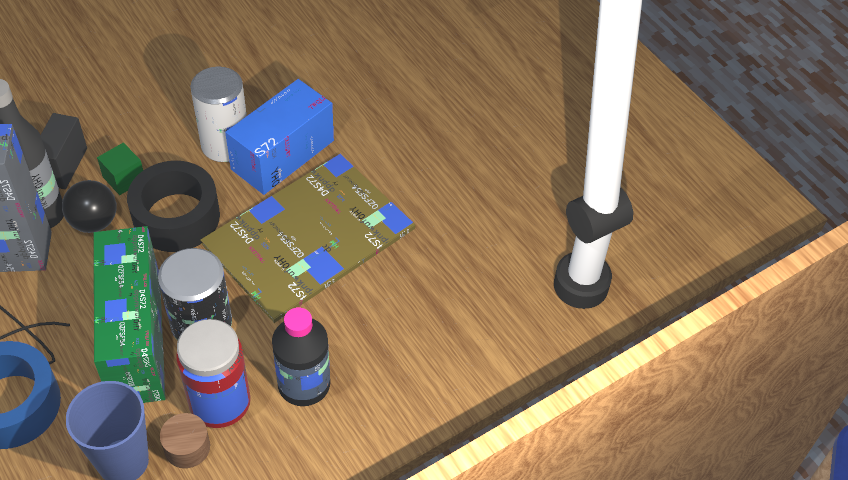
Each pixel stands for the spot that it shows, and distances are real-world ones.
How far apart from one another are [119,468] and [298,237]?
0.384 meters

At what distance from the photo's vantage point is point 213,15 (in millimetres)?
1747

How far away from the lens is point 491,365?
1.406m

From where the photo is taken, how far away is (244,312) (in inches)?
56.64

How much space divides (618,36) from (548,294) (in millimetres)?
420

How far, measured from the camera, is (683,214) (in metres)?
1.554

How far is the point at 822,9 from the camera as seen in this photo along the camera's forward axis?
280.3 cm

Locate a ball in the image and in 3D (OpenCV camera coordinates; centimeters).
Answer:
(89, 206), at (-41.5, -4.2, 145.3)

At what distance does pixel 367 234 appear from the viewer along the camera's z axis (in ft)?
4.936

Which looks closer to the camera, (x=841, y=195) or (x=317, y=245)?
(x=317, y=245)

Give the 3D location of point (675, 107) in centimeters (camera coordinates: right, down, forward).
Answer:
(35.8, -18.9, 166.9)

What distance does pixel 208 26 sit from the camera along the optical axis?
1733 mm

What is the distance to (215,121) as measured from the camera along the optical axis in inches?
59.40

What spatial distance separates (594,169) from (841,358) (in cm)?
48.4

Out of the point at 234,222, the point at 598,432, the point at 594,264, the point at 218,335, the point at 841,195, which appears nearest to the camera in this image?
the point at 598,432

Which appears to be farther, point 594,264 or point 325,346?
point 594,264

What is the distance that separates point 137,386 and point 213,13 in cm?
65.7

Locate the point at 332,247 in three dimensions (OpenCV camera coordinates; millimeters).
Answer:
(-116, 10, 1490)
